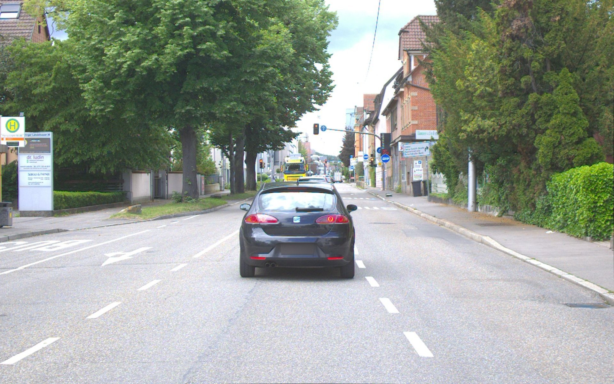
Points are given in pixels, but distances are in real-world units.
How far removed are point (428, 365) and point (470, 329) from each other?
2.32 m

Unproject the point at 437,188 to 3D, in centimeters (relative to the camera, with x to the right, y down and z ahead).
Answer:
(730, 2, 6041)

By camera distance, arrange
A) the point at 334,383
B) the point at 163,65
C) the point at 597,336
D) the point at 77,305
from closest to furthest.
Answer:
the point at 334,383 → the point at 597,336 → the point at 77,305 → the point at 163,65

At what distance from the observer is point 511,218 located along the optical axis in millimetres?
34840

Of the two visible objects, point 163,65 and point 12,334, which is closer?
point 12,334

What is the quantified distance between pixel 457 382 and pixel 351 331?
9.46ft

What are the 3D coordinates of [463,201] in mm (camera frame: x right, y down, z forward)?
(6859, 584, 47355)

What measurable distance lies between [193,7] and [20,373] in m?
39.9

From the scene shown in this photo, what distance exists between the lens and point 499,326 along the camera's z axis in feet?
37.4

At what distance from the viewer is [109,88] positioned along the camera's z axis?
161 ft

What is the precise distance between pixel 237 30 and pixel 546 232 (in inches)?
963

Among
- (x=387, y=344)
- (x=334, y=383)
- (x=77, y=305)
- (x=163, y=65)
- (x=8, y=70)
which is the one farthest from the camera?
(x=8, y=70)

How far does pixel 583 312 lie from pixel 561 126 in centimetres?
1445

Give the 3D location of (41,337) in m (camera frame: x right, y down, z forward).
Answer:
(-2.57, 1.45, 10.70)

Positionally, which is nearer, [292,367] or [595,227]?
[292,367]

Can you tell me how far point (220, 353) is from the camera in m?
9.43

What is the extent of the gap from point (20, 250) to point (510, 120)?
12809mm

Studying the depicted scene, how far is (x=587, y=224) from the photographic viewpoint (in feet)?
79.2

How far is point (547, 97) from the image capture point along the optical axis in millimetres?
27372

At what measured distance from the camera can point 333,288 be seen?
50.1ft

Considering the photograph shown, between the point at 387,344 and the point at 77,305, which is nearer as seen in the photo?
the point at 387,344

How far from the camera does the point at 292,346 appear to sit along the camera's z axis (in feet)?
32.5

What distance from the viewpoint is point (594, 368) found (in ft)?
28.8
